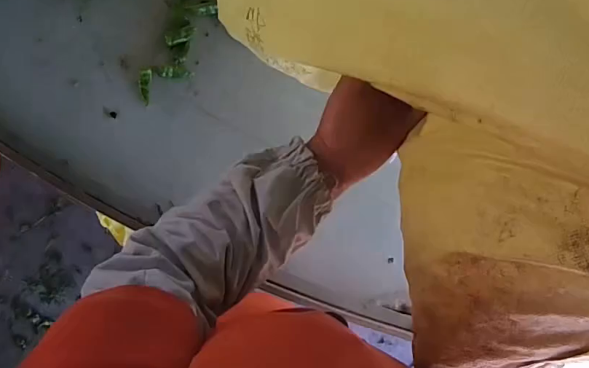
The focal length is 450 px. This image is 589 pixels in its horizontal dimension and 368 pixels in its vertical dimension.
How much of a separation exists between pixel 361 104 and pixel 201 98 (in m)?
0.345

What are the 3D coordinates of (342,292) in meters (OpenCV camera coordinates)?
(0.077, 0.183, 0.733)

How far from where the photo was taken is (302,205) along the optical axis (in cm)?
41.5

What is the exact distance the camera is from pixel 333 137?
42.5 centimetres

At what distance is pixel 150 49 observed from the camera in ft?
2.175

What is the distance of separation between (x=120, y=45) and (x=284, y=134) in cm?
30.1

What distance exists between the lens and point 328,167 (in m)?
0.427

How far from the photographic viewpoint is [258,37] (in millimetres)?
531

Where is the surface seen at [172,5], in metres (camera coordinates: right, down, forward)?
(-0.209, -0.289, 0.681)

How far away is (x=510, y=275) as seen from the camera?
0.313 metres

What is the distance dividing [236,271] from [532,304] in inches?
9.80

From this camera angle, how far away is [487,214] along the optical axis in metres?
0.324

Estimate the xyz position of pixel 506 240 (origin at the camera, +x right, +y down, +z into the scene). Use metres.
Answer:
(0.157, 0.046, 0.308)

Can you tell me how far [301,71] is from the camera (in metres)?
0.611

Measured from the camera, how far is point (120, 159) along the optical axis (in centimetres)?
63.0
